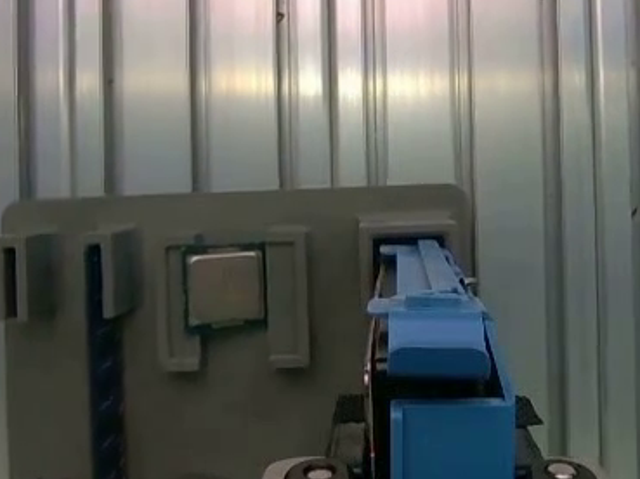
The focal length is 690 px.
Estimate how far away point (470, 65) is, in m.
0.314
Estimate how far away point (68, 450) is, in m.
0.302
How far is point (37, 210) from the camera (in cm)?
30.3
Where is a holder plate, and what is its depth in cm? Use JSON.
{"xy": [56, 427], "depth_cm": 30.2}
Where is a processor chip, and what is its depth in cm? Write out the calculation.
Position in the image: (226, 287)
Edges: (225, 249), (225, 327)
Apparent size = 327 − 249 = 78 px
True size ≈ 3.3 cm
Distance from the camera = focal length × true size ÷ apparent size = 690 × 3.3 ÷ 78 = 29.2 cm
